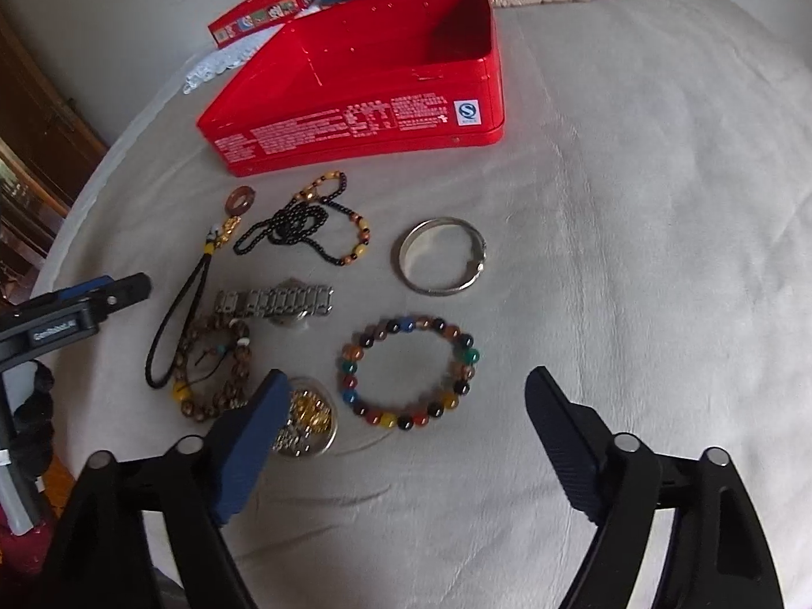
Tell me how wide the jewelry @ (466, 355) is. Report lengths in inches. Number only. 2.7
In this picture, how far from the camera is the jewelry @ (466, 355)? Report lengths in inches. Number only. 6.4
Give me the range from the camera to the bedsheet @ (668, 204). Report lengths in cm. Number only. 17.3
